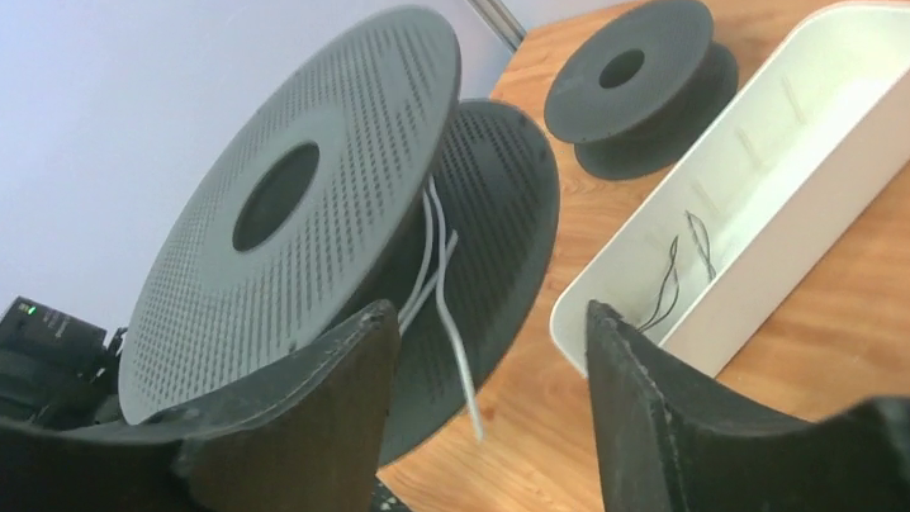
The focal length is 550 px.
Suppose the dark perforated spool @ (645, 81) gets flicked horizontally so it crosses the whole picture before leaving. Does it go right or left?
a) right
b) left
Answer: b)
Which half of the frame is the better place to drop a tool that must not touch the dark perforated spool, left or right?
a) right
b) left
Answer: b)
